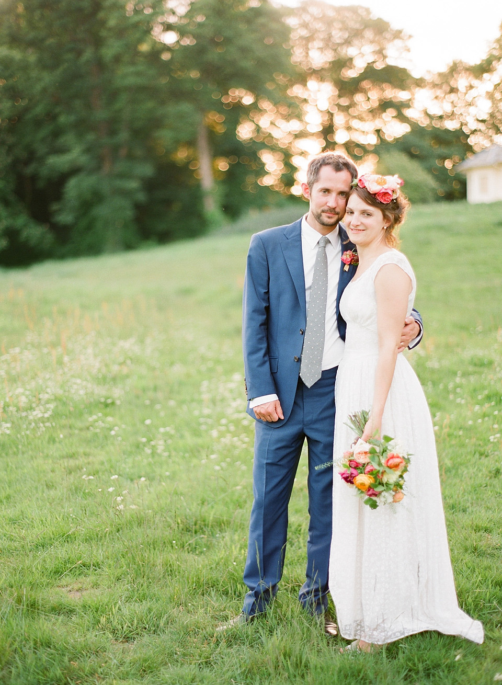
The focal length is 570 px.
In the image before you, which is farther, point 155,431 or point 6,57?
point 6,57

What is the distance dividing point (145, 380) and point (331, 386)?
5.00 meters

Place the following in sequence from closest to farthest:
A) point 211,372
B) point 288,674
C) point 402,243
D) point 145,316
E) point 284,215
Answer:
point 288,674
point 211,372
point 145,316
point 402,243
point 284,215

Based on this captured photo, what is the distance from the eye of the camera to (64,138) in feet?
107

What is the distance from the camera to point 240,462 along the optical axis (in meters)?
5.59

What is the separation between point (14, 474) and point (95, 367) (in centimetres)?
304

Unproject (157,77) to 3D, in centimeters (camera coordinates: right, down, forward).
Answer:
(-552, -1558, 3362)

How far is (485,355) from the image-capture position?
7.61 m

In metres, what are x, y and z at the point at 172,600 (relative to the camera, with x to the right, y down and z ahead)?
(-0.49, 1.60, 3.56)

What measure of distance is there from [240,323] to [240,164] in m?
30.5

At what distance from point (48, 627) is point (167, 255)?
18890 mm

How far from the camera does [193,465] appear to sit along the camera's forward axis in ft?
18.2

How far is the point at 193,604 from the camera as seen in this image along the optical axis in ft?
11.6

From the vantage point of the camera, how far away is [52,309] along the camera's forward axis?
474 inches

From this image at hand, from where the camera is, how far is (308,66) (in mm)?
42844

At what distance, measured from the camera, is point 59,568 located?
12.7ft

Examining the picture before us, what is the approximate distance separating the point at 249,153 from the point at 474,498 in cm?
3665

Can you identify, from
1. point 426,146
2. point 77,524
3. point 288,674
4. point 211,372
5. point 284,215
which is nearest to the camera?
point 288,674

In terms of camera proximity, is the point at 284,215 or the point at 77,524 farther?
the point at 284,215

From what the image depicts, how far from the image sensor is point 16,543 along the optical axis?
4.08m

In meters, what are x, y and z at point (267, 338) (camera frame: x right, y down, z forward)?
(0.10, -0.02, 3.51)

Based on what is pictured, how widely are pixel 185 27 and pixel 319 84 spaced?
49.3 ft

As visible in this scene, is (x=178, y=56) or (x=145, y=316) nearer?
(x=145, y=316)
